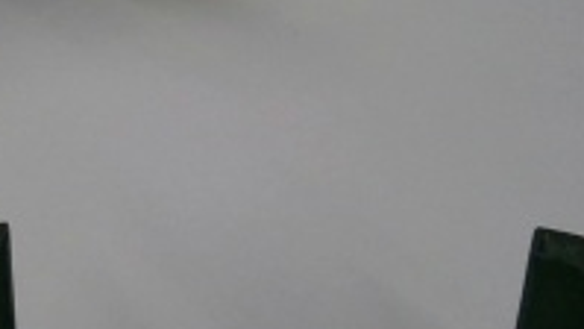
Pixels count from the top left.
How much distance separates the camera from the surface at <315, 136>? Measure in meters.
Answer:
0.256m
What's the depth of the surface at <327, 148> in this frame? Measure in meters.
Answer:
0.251m
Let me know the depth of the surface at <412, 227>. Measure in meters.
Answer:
0.221m
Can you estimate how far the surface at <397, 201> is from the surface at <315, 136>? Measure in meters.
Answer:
0.044m
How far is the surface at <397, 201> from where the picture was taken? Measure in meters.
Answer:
0.231m
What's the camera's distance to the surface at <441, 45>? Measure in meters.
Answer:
0.308m
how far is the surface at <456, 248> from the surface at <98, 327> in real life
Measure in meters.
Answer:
0.117m
